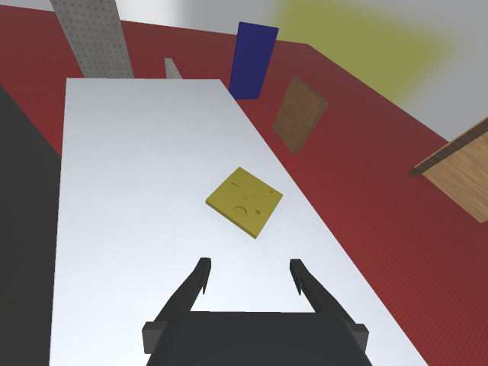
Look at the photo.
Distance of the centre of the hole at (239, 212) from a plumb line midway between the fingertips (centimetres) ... 14
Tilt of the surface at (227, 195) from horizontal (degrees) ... 0
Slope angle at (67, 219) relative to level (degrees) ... 0
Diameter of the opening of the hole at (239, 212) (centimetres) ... 3
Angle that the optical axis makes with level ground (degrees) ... 51
